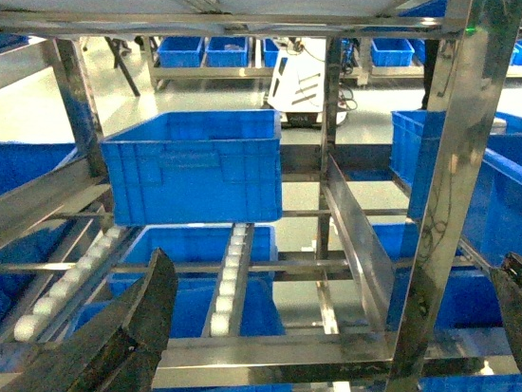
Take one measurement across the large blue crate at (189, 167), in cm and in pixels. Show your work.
Actual span ~ 30.1 cm
Edge pixels: (109, 170), (279, 165)
Span in pixels = sqrt((279 - 109)**2 + (170 - 165)**2) = 170 px
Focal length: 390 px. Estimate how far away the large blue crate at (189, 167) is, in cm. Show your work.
Distance = focal length * actual span / span in pixels = 390 * 30.1 / 170 = 69.1 cm
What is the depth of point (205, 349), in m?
0.44
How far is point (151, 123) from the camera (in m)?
0.94
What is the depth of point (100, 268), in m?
0.62
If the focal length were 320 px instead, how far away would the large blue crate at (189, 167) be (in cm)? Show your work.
Distance = focal length * actual span / span in pixels = 320 * 30.1 / 170 = 56.7 cm
